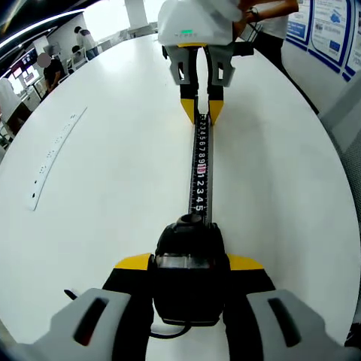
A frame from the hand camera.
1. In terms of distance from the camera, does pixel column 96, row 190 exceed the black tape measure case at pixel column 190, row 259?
yep
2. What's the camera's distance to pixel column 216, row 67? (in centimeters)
15.8cm
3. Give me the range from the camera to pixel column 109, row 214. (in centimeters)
18.3cm
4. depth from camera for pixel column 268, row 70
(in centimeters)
36.1cm
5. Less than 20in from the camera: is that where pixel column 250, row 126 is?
yep
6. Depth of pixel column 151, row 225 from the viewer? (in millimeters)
170mm
